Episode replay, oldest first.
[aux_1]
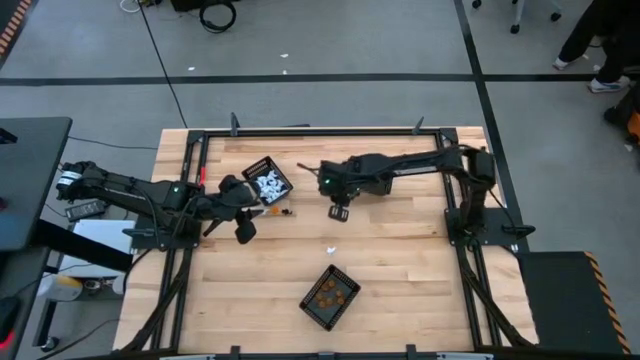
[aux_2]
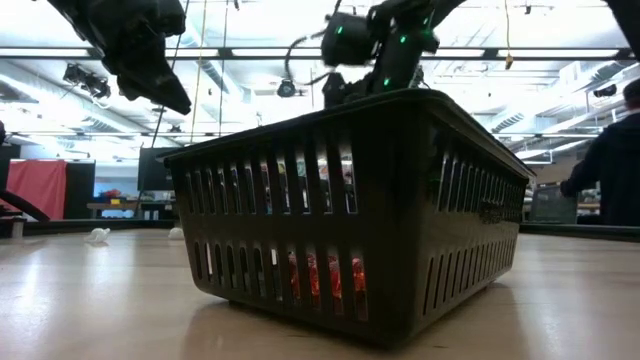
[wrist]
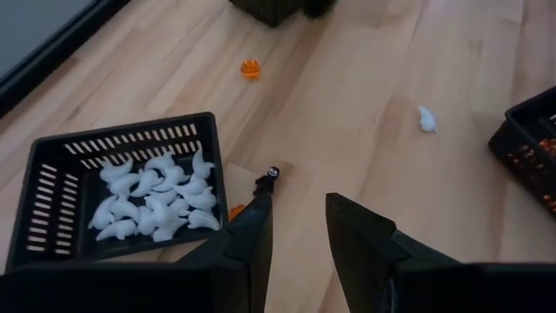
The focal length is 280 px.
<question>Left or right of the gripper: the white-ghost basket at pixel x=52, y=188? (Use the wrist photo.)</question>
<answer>Left</answer>
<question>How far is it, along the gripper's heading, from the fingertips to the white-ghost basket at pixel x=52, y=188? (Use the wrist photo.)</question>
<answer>11.9 centimeters</answer>
